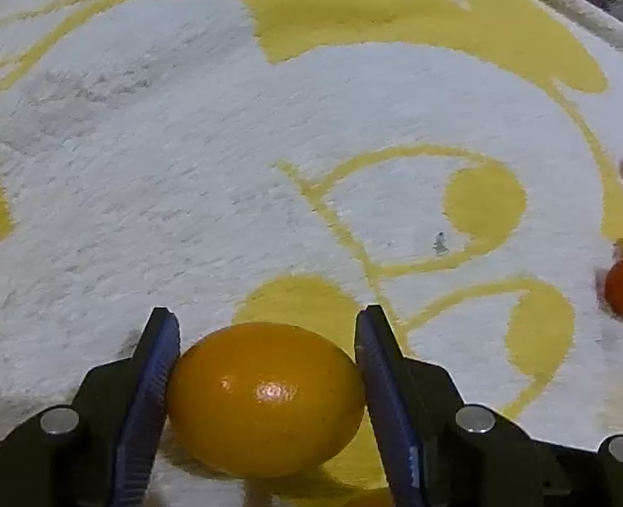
Estimate the camera's range to the white-and-yellow blanket at (103, 137). Measure in cm. A rough figure will do. Write numbers in words.

Seventeen centimetres.

Estimate the camera's range to point (405, 142). Measure in cm. A rough figure will do. Write numbers in words.

Twenty-two centimetres.

Estimate the camera's range to point (366, 14). Measure in cm. A rough figure will do. Write numbers in words.

Twenty-six centimetres.

Estimate the camera's range to point (159, 4). Measure in cm. A rough figure will do. Write numbers in words.

Twenty-one centimetres.

Estimate the camera's range to point (237, 160). Measure in cm. A rough figure will do. Write numbers in words.

Eighteen centimetres.

